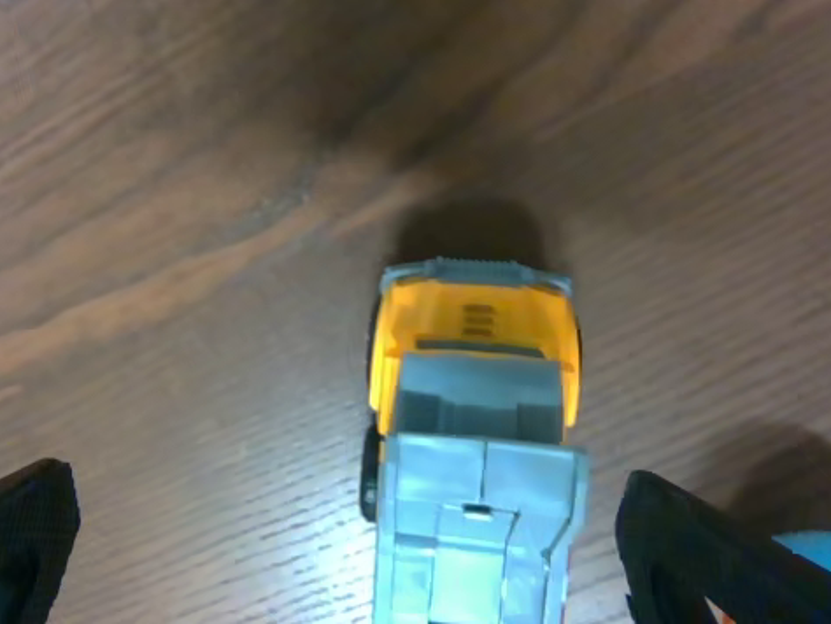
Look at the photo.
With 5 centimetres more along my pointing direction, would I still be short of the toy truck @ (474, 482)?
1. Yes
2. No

2

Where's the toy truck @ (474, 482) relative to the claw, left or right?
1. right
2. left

1

